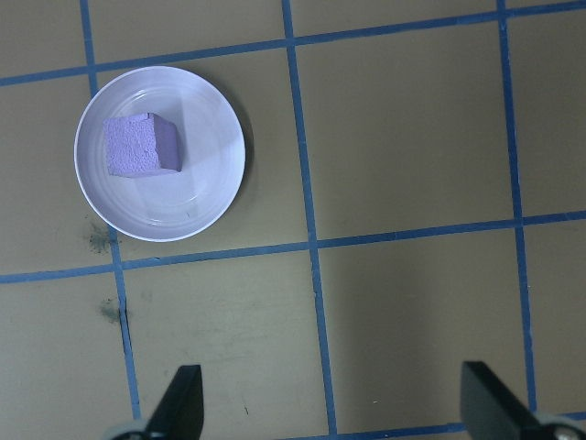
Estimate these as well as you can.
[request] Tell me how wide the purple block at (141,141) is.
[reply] Looks like 7.6 centimetres.
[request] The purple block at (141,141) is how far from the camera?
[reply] The purple block at (141,141) sits about 44.2 centimetres away.
